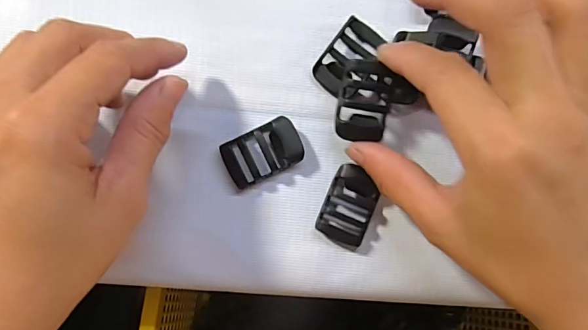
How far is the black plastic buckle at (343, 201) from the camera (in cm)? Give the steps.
Opposite edges: (363, 170), (333, 243)
Physical size: about 4.0 cm
Size in pixels = sqrt((363 - 333)^2 + (243 - 170)^2) = 79 px
Focal length: about 430 px
Depth = focal length * physical size / size in pixels = 430 * 4.0 / 79 = 21.8 cm
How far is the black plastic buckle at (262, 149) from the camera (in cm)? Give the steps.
Opposite edges: (226, 170), (299, 135)
Physical size: about 4.0 cm
Size in pixels = sqrt((299 - 226)^2 + (170 - 135)^2) = 81 px
Depth = focal length * physical size / size in pixels = 430 * 4.0 / 81 = 21.2 cm
